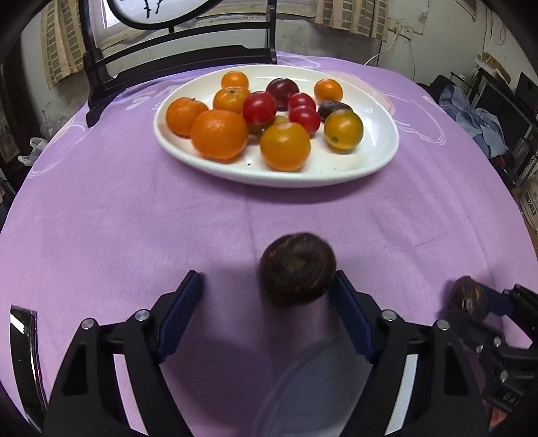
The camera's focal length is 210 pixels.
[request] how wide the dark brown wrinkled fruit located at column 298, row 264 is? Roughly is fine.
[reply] 4 cm.
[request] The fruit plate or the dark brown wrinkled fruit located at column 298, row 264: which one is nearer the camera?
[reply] The dark brown wrinkled fruit.
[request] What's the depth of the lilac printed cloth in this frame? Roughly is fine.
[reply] 14 cm.
